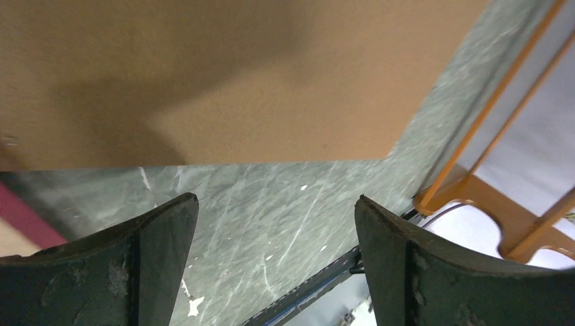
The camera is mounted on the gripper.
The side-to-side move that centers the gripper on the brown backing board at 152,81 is 5.1 centimeters to the left.
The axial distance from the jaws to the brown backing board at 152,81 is 2.4 centimeters.
